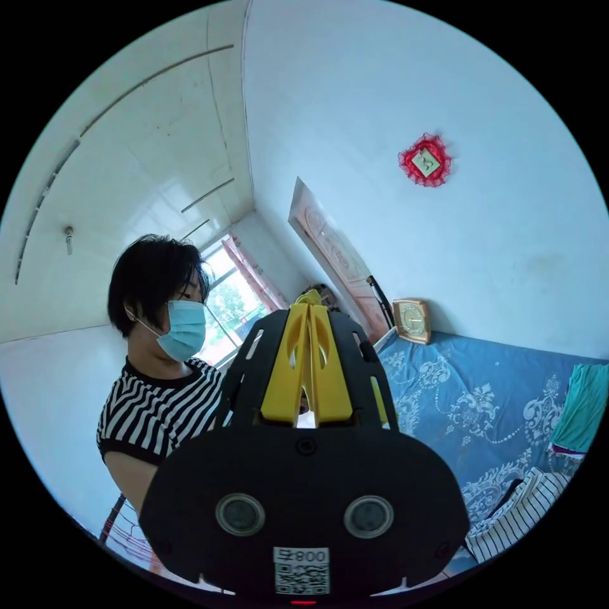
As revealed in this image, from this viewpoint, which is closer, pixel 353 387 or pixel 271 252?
pixel 353 387

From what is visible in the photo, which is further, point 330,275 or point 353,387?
point 330,275

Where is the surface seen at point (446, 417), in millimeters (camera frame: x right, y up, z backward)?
(823, -646, -726)

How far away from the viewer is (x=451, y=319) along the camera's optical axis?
3.600 ft

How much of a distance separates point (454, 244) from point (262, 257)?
141.72 inches

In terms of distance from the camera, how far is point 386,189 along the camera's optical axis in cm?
84.5

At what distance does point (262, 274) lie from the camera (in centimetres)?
374.6

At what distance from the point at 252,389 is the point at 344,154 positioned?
1287 millimetres

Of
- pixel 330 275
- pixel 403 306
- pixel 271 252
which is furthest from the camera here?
pixel 271 252

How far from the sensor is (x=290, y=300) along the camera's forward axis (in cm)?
397.4

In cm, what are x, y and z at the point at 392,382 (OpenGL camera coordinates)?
(69.5, -60.1, -127.1)

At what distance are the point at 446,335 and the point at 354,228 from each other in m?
1.197

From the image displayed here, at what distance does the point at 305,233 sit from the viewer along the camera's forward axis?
251.4cm

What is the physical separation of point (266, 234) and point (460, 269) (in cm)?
369.5

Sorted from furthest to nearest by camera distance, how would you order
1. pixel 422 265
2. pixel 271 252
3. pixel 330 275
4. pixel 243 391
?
pixel 271 252 → pixel 330 275 → pixel 422 265 → pixel 243 391

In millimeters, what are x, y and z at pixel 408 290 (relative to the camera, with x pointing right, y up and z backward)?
(861, 149, -1370)

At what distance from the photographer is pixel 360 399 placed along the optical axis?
0.205ft

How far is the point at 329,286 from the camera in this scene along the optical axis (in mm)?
3109

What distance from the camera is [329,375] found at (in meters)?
0.071

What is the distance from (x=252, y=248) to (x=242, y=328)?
1.873 m

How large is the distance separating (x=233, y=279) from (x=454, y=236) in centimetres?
409.2

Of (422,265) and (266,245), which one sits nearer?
(422,265)

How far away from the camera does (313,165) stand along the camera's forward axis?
1139 millimetres
